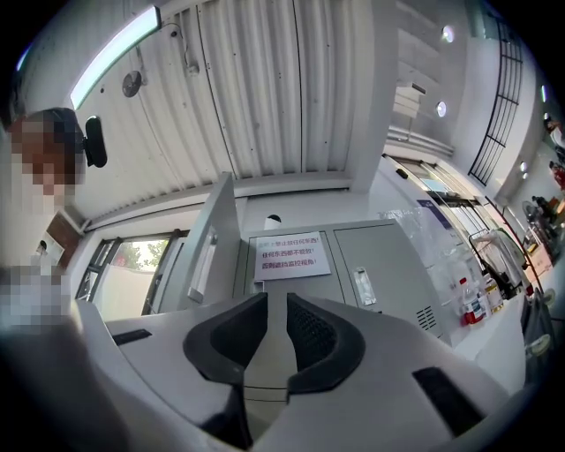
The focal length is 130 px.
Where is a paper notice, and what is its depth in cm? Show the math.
Pixel: (291, 257)
Edges: (256, 259), (326, 252)
Span in the image = sqrt((326 - 256)^2 + (259 - 252)^2) = 70 px
Physical span ≈ 21.3 cm
Distance from the camera = focal length * physical span / span in the image = 130 * 21.3 / 70 = 39.6 cm
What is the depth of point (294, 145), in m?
1.17
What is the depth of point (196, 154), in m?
1.15
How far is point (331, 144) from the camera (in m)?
1.16
